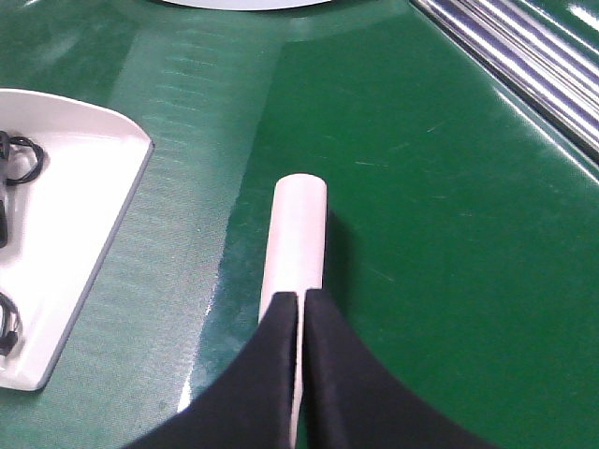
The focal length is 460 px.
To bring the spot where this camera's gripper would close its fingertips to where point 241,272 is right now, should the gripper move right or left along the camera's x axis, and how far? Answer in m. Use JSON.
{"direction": "left", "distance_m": 0.046}

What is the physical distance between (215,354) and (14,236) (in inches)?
7.98

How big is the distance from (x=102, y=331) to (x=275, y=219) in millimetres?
156

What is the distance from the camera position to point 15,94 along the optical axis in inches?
15.51

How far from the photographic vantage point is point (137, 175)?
41.1 cm

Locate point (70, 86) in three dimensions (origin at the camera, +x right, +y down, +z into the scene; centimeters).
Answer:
(-23.2, -12.6, 47.4)

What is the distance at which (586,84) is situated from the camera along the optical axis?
0.434 m

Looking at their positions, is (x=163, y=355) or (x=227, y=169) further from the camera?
(x=227, y=169)

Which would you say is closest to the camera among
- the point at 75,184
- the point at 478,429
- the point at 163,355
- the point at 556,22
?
the point at 478,429

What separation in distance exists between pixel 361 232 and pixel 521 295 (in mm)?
123

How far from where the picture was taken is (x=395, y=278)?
35.1 centimetres

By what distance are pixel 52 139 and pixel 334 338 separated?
42.2 centimetres

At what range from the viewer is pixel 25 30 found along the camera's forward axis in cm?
52.3

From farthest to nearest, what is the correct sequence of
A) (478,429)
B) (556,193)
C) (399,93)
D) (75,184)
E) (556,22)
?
(556,22)
(399,93)
(75,184)
(556,193)
(478,429)

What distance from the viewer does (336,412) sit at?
67mm

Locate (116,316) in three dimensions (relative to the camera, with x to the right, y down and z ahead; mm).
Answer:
(-137, 80, 351)

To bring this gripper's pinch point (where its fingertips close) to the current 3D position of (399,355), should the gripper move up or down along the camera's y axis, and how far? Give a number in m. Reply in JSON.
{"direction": "down", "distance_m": 0.071}

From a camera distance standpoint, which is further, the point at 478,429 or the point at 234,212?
the point at 234,212

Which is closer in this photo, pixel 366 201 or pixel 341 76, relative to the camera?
pixel 366 201

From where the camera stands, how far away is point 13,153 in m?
0.423

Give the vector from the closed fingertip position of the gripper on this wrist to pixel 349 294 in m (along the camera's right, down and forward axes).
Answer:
(0.037, 0.033, 0.227)

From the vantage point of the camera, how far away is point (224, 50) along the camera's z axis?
48.5 centimetres

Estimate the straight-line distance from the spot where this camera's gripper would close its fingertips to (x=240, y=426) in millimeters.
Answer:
58

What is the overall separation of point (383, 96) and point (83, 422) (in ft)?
1.180

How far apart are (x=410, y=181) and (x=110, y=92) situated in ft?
1.003

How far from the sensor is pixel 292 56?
0.475 metres

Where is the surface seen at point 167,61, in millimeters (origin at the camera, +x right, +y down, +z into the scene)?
(-137, -155, 482)
